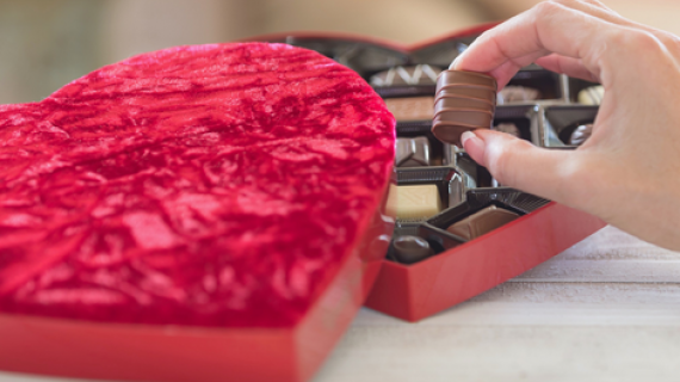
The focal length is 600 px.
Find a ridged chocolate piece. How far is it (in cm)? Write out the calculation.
Pixel: (463, 104)
Endpoints: (439, 139), (482, 74)
Apparent size = √((482 - 439)² + (139 - 74)²) = 78 px
Real size ≈ 3.5 cm
Distance from the camera = focal length · real size / apparent size = 600 · 3.5 / 78 = 26.9 cm
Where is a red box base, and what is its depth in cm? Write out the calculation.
Pixel: (478, 264)
Endpoints: (369, 307), (593, 216)
Apparent size = √((593 - 369)² + (307 - 216)²) = 242 px
Real size ≈ 9.9 cm
Distance from the camera = focal length · real size / apparent size = 600 · 9.9 / 242 = 24.5 cm
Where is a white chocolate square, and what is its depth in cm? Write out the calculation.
Pixel: (414, 202)
Endpoints: (388, 203), (440, 201)
Apparent size = √((440 - 388)² + (203 - 201)²) = 52 px
Real size ≈ 2.8 cm
Distance from the camera = focal length · real size / apparent size = 600 · 2.8 / 52 = 32.3 cm
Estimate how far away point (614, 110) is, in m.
0.232
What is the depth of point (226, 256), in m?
0.200
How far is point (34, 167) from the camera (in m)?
0.261
